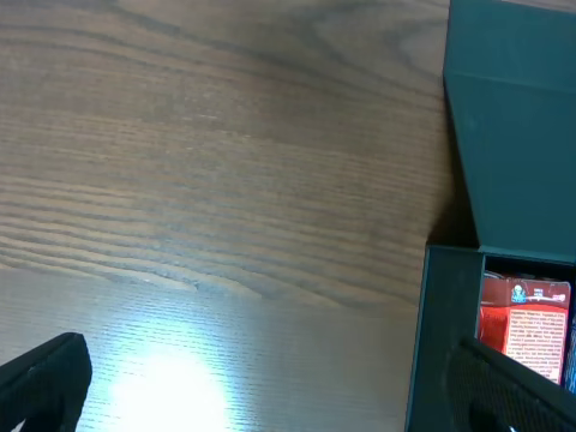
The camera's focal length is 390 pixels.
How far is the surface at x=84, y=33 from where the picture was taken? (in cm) Looks like 33.5 cm.
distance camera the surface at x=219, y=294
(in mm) It's roughly 348 mm from the lens.
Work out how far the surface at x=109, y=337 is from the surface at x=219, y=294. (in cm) Best guess: 10.3 cm.
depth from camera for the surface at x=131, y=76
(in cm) It's about 34.0 cm away.
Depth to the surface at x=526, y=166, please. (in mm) Maybe 339 mm.
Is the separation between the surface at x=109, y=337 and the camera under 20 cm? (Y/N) N
